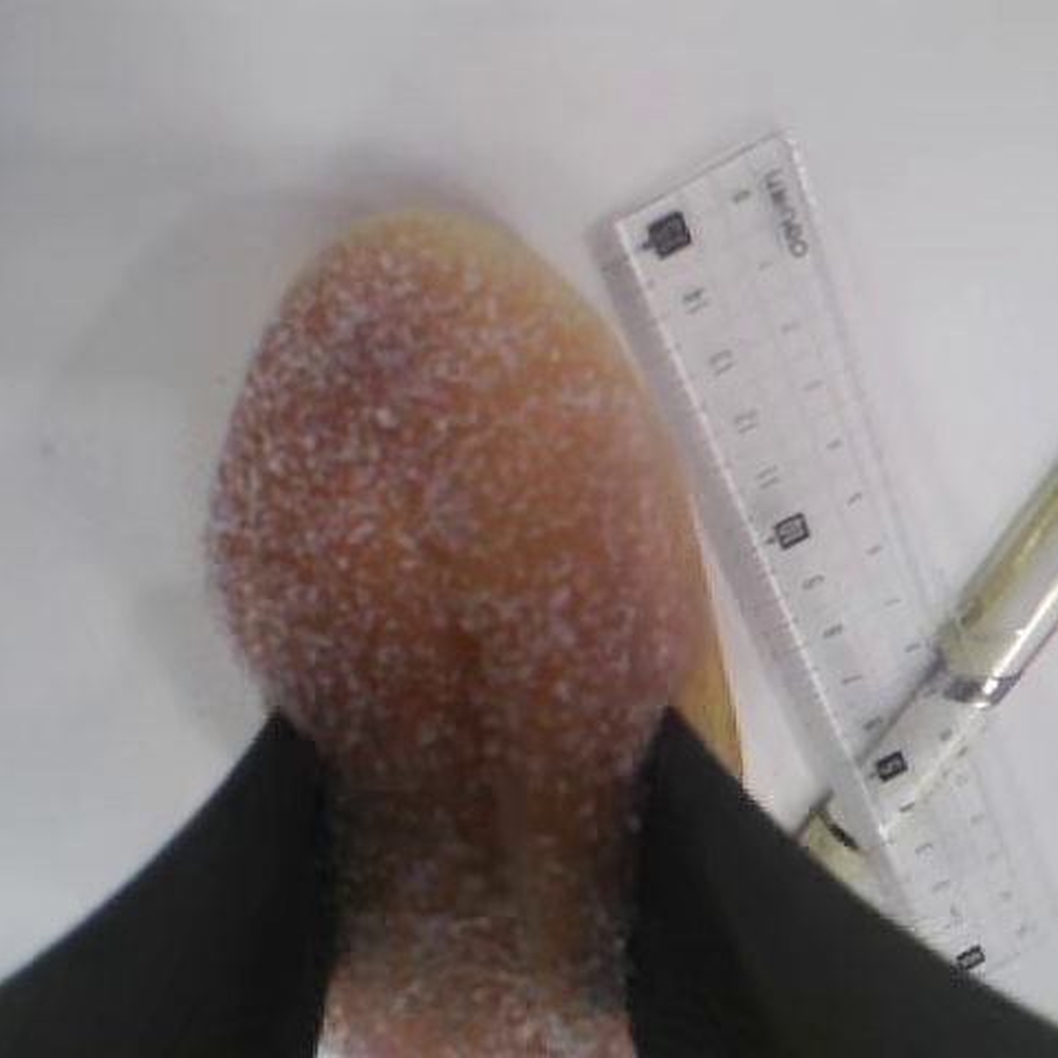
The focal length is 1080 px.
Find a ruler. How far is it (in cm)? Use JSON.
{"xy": [717, 281], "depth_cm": 14.8}
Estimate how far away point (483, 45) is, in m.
0.129
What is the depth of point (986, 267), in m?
0.159
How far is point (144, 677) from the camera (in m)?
0.151
